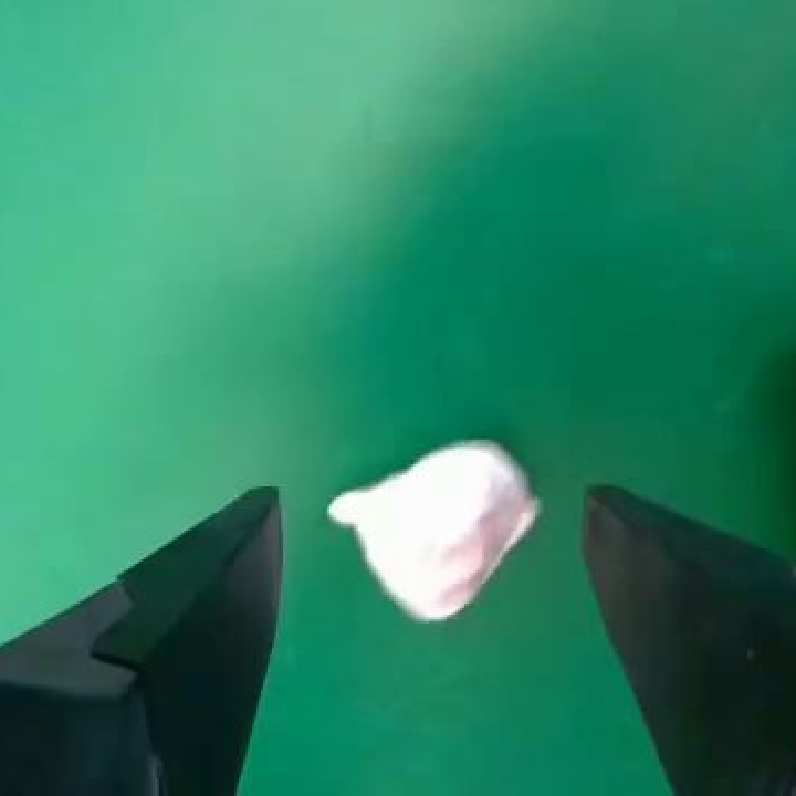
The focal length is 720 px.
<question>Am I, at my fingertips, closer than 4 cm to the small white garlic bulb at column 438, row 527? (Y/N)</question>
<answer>Y</answer>
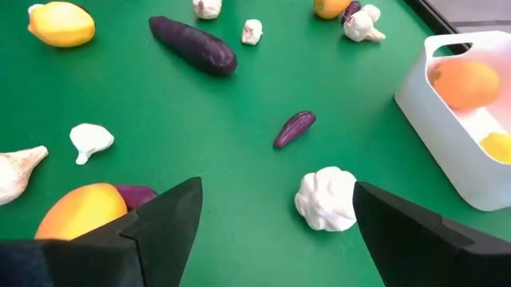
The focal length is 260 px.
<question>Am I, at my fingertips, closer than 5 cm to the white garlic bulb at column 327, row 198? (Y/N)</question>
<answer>N</answer>
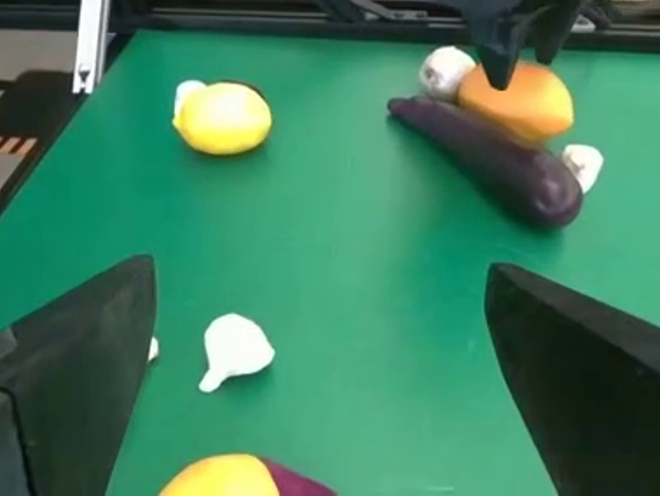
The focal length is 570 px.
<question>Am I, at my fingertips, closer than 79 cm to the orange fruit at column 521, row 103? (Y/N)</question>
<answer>Y</answer>
